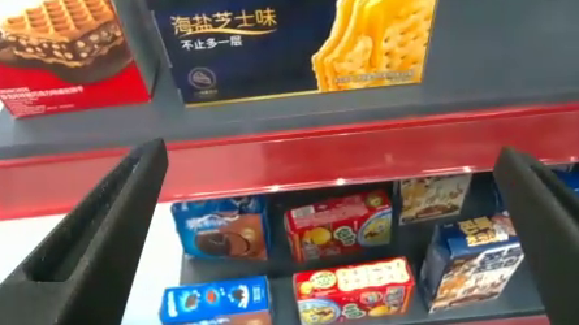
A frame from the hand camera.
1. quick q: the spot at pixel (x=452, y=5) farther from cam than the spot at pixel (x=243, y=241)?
no
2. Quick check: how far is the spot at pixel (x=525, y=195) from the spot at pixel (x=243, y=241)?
49.3 centimetres
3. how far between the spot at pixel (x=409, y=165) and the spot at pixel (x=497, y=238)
27.1 centimetres
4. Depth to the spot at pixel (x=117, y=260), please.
9.5 centimetres
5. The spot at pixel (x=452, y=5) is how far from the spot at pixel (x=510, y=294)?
40.7 centimetres
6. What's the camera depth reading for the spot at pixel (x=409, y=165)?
26.4 centimetres
